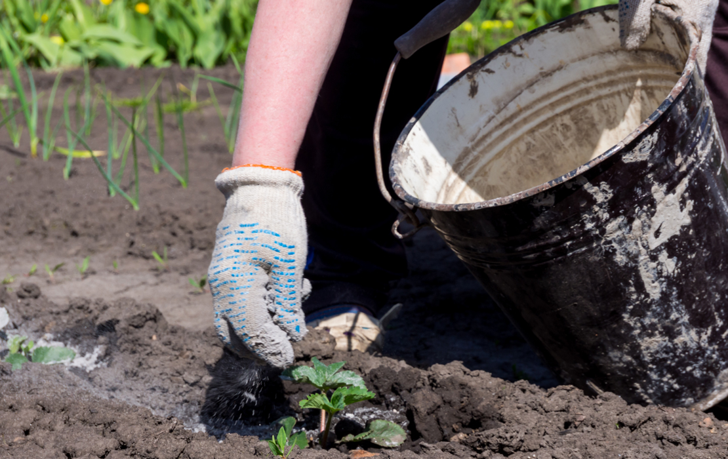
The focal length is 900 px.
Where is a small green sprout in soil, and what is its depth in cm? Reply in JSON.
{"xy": [342, 399], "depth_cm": 82.8}
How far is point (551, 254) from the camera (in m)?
0.782
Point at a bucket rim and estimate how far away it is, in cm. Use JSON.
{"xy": [582, 168], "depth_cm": 73.7}
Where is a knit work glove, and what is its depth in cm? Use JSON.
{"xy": [260, 263], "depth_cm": 82.8}
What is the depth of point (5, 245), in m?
1.369
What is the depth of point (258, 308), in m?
0.823
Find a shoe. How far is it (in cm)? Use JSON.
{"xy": [354, 326], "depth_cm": 106.4}
